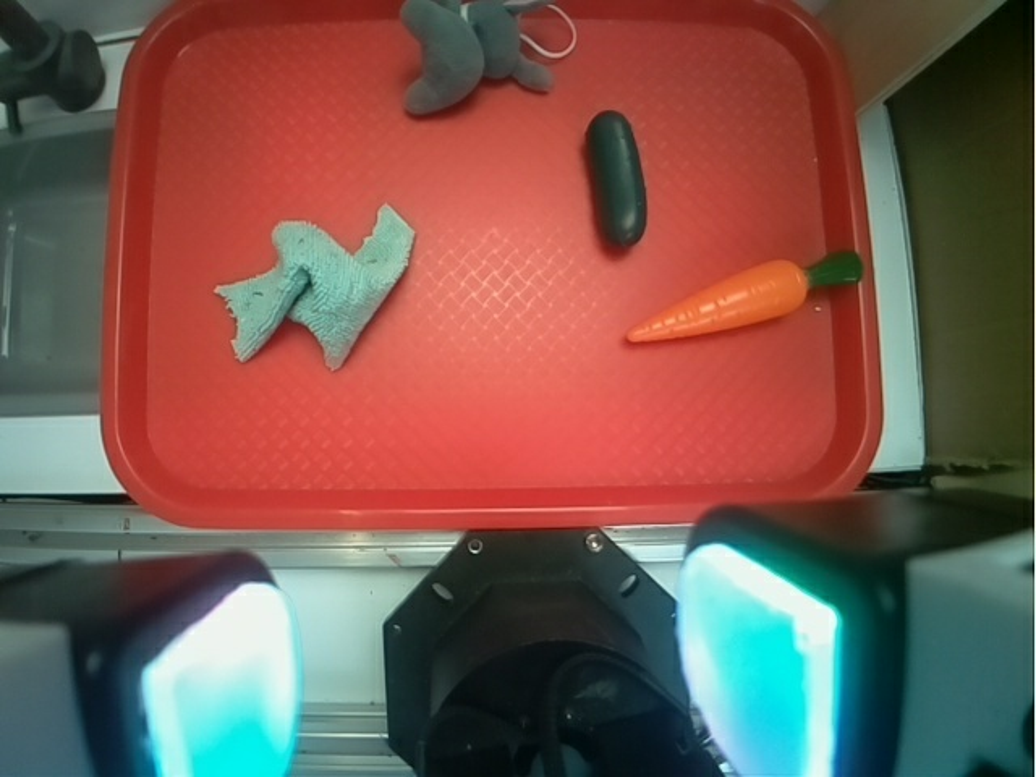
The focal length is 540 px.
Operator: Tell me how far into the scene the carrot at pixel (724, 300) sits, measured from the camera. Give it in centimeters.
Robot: 26.6 centimeters
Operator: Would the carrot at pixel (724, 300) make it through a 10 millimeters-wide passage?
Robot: No
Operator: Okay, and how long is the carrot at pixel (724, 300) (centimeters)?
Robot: 13.1 centimeters
